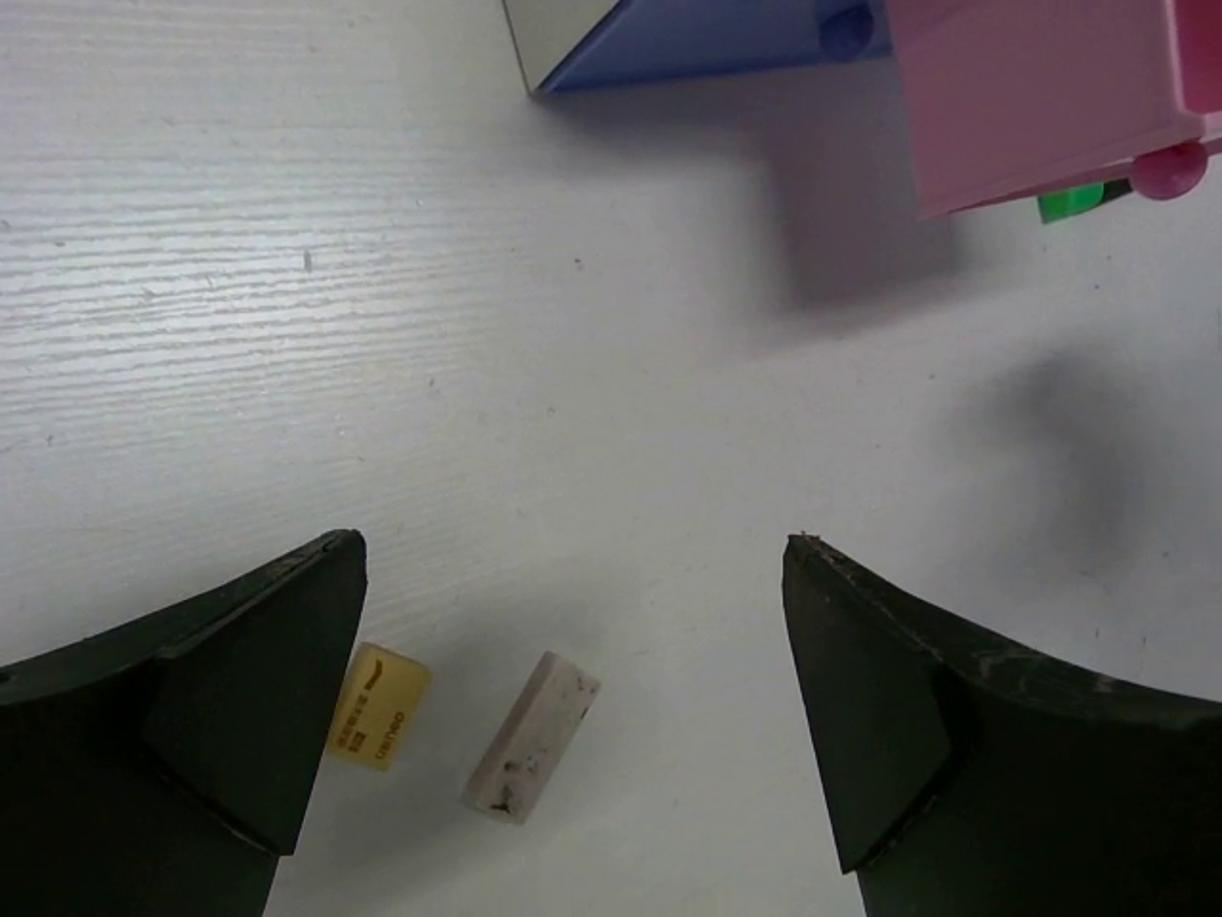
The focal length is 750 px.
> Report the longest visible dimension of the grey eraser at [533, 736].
approx. 5.5 cm
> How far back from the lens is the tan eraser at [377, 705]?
approx. 22.3 cm
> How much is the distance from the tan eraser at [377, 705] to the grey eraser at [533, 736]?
approx. 5.5 cm
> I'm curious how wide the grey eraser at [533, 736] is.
approx. 2.3 cm
